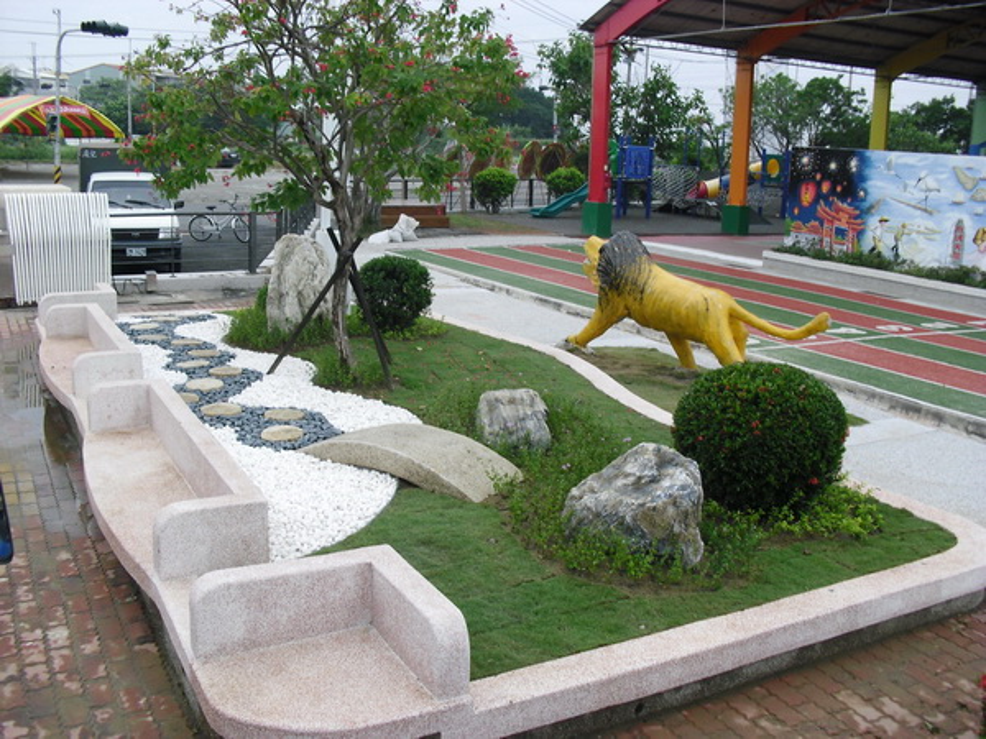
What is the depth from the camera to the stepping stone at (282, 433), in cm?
740.5
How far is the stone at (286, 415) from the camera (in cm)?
798.8
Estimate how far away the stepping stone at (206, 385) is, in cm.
891.8
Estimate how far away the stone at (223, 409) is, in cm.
813.1
